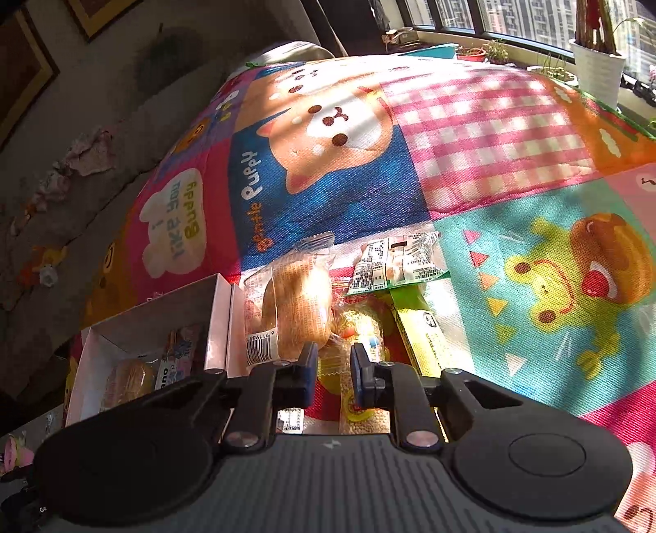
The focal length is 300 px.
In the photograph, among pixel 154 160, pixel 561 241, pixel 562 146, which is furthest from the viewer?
pixel 154 160

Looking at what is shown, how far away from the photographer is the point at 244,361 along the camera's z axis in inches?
8.14

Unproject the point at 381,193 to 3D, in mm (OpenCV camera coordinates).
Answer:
(46, -78, 279)

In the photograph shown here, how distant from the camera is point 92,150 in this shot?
97.4cm

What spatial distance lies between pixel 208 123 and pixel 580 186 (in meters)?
0.517

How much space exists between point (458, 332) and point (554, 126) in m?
0.249

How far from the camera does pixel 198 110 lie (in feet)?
3.435

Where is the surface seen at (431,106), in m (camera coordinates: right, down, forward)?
(0.105, -0.178, 0.274)

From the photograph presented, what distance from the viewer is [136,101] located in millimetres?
1033

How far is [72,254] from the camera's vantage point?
1.010 meters

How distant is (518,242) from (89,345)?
1.388 feet

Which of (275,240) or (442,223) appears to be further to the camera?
(275,240)

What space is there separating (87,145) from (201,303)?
1376mm

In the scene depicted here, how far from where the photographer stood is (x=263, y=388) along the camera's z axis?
81 mm

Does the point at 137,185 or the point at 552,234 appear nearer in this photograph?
the point at 552,234

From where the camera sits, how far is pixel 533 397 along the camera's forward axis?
0.490ft

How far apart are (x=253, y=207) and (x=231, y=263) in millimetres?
66

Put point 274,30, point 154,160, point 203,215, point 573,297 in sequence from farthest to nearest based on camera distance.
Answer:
point 154,160
point 274,30
point 203,215
point 573,297

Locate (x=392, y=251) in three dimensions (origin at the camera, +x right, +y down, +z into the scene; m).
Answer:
(0.046, -0.019, 0.230)

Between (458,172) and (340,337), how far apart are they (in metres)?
0.186

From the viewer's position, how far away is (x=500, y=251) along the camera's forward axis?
0.720 ft

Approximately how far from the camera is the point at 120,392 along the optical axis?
8.67 inches

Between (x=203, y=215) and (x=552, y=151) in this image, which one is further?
(x=203, y=215)
